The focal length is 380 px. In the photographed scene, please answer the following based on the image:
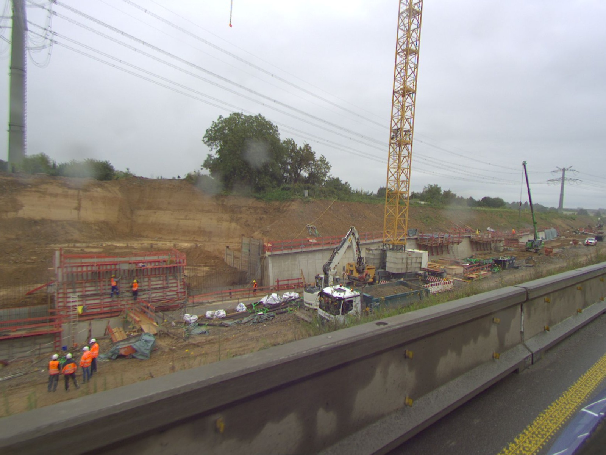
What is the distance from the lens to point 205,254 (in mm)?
51324

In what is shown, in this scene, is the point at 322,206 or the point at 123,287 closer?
the point at 123,287

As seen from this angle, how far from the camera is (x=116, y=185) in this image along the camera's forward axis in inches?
2260

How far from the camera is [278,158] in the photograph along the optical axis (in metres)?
74.1

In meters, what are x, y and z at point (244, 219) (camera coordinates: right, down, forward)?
(-9.06, -1.21, 58.24)

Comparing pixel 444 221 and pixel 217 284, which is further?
pixel 444 221

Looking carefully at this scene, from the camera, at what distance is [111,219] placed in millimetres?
52342

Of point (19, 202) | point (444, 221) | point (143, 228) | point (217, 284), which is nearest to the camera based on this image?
point (217, 284)

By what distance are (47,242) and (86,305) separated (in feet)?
67.8

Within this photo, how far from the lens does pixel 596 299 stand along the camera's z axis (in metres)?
6.31

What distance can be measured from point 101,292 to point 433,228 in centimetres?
5841

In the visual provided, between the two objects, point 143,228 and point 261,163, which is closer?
point 143,228

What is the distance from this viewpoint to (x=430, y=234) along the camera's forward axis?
6285 cm

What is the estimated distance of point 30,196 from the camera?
48705mm

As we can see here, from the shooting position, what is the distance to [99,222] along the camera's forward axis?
5094 cm

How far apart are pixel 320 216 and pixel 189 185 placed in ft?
75.2

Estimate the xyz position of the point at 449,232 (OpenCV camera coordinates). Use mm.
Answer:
(25853, 873, 67506)

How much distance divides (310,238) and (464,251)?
132 feet

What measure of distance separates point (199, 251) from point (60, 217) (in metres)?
18.4

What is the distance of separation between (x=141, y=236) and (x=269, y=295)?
29948mm

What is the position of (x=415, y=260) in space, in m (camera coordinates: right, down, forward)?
(11.20, 3.15, 37.94)

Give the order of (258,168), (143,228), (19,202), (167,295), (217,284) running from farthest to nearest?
(258,168) > (143,228) > (19,202) > (217,284) > (167,295)

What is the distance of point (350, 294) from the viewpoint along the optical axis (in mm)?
23486
